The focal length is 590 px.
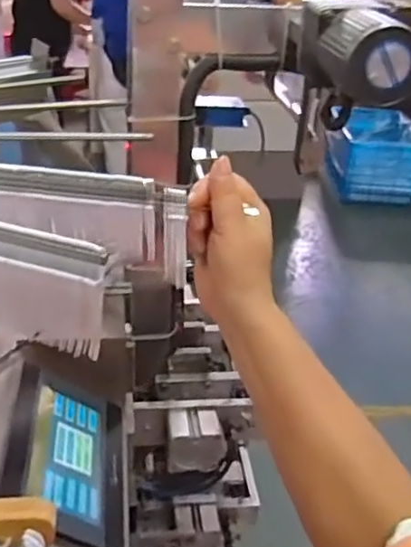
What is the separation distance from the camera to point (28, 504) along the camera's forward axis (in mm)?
408

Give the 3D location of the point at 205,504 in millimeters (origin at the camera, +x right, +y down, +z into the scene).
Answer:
(-1, 386, 1055)

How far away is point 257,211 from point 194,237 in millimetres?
51

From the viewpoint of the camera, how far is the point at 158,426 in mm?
911

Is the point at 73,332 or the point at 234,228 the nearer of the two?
the point at 73,332

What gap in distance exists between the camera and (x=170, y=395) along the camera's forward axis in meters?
0.954

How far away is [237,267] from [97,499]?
1.150 feet

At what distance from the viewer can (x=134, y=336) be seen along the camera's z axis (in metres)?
0.777

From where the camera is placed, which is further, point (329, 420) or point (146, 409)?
point (146, 409)

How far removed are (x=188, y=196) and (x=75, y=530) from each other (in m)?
0.359

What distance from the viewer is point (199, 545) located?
1012mm

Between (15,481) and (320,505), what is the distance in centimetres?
31.7

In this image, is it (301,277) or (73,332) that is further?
(301,277)

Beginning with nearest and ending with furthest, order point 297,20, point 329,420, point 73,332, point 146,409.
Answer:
point 73,332 → point 329,420 → point 297,20 → point 146,409

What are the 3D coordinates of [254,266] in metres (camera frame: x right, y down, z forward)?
(0.035, -0.006, 0.432)

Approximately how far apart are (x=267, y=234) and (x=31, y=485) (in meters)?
0.366

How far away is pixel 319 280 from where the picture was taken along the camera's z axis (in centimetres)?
269.1

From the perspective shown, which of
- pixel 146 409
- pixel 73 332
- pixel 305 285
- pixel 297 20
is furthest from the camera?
pixel 305 285

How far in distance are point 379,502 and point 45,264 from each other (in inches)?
10.14

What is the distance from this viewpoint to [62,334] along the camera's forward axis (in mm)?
366

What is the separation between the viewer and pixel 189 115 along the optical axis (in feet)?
2.024

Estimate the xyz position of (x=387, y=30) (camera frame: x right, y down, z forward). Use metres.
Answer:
(0.142, -0.191, 0.452)

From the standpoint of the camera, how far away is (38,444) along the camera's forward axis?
64.8 centimetres
